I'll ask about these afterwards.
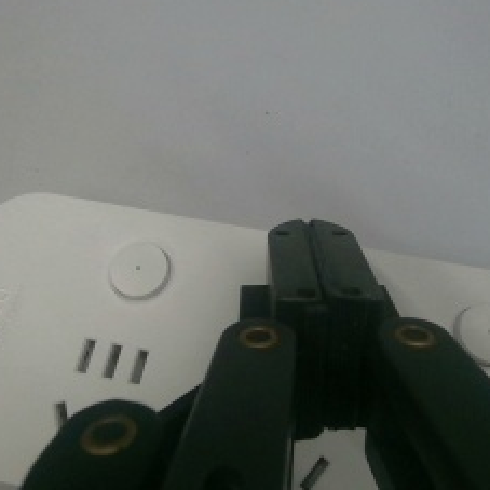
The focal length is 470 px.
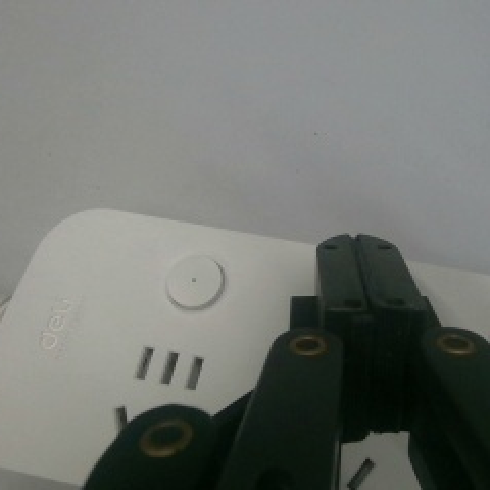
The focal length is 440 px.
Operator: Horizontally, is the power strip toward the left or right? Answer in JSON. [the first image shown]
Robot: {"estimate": "left"}
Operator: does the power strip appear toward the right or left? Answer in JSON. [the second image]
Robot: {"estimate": "left"}
